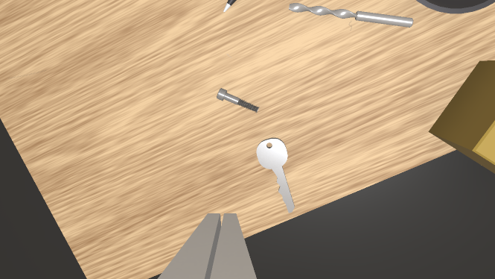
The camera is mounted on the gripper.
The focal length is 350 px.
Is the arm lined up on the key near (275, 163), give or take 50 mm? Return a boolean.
false
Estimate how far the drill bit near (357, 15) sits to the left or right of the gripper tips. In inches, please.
2.8 in to the right
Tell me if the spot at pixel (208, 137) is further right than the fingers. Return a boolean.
false
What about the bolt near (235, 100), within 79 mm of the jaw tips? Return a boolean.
false
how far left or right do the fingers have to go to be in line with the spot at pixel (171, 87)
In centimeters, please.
5.2 cm to the left
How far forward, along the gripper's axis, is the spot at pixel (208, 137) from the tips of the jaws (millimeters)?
approximately 145 mm
